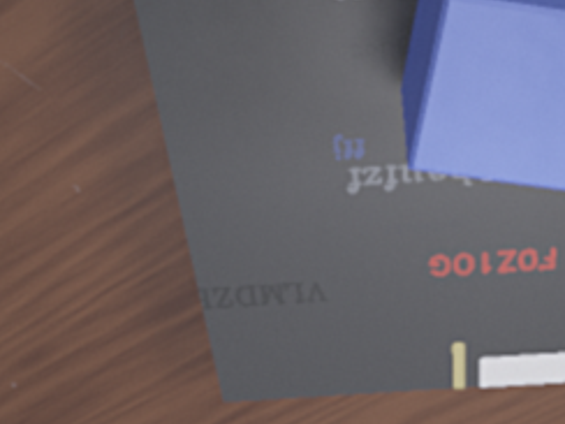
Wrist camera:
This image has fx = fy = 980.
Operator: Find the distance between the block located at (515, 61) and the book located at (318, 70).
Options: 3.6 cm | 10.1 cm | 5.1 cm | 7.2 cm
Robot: 5.1 cm
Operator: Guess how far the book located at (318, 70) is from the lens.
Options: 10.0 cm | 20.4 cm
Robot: 20.4 cm
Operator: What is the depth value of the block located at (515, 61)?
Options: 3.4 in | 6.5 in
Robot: 6.5 in
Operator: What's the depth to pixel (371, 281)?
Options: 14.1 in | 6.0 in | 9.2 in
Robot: 9.2 in
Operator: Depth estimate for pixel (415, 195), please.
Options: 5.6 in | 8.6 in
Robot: 8.6 in
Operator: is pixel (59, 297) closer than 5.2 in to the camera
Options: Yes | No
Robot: No
